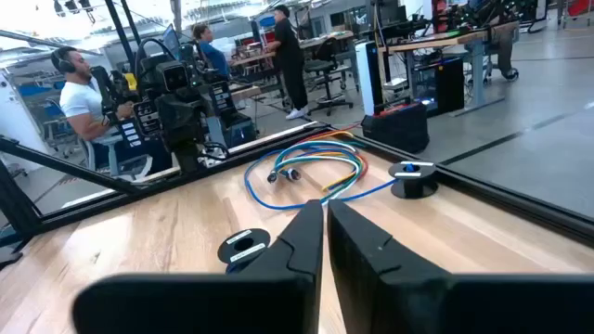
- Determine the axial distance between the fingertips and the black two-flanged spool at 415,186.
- Roughly 12.0 in.
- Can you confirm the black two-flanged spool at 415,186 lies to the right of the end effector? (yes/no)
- yes
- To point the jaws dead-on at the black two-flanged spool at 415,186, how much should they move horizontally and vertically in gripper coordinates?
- 6.5 in to the right; 5.1 in down.
